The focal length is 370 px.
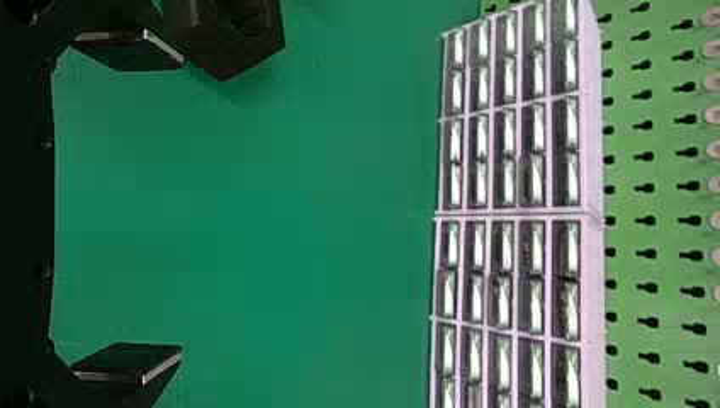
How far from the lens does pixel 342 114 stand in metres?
0.451

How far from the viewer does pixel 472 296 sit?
1.804 ft

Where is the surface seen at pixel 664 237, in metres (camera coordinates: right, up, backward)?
(0.446, -0.044, -0.533)

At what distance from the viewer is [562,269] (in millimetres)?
477

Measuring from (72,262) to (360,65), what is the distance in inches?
15.00

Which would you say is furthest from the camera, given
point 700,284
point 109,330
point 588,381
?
point 700,284

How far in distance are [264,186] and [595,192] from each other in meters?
0.464

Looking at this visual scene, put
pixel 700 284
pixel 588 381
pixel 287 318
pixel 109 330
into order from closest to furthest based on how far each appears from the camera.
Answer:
pixel 109 330 → pixel 287 318 → pixel 588 381 → pixel 700 284

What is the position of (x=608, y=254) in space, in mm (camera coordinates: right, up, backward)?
(399, -76, -587)

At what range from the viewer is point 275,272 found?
367 mm

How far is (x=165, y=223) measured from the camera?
28.7 centimetres

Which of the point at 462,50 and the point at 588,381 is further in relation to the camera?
the point at 462,50

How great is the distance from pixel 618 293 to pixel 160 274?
0.624 metres

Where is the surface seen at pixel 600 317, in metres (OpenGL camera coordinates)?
(0.344, -0.158, -0.524)

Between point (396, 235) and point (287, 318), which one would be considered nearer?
point (287, 318)

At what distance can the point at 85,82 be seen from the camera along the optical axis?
0.823 ft

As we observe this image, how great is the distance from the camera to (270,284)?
1.186ft

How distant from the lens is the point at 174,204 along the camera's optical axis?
0.961 ft

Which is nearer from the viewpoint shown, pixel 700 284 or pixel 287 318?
pixel 287 318

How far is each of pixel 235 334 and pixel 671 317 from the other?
588mm

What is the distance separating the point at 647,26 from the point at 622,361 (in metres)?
0.528

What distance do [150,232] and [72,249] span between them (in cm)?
4.9

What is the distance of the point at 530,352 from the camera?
0.494 metres
